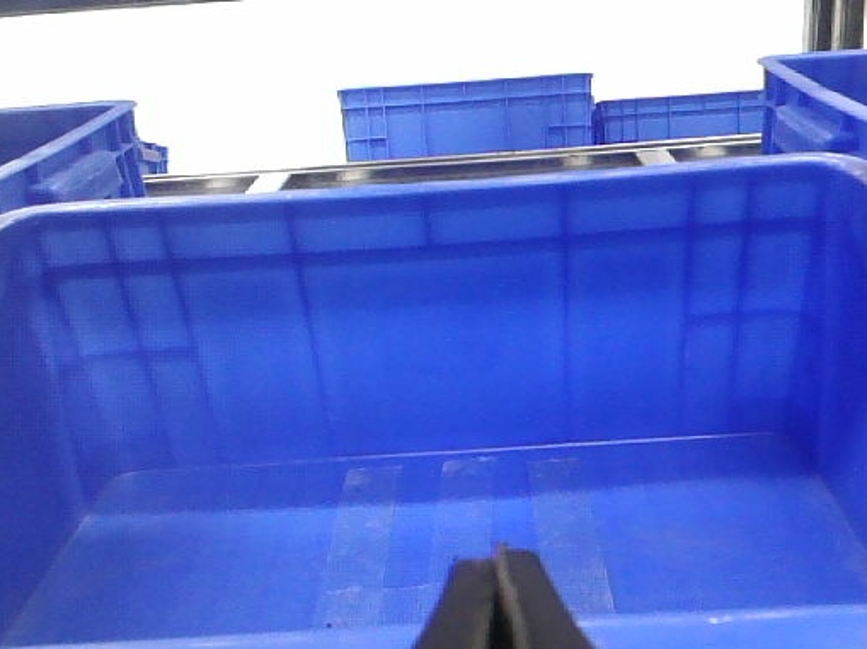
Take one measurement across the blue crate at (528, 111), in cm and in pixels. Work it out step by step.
Real size ≈ 42.8 cm
Opposite edges: (345, 126), (591, 108)
Apparent size = √((591 − 345)² + (126 − 108)²) = 247 px
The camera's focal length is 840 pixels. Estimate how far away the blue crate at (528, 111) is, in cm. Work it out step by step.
Depth = focal length × real size ÷ apparent size = 840 × 42.8 ÷ 247 = 145.6 cm
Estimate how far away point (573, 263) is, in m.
0.436
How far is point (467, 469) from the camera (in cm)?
47.7
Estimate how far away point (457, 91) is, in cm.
143.8
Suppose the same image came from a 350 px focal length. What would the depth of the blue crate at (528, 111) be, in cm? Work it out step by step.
Depth = focal length × real size ÷ apparent size = 350 × 42.8 ÷ 247 = 60.6 cm
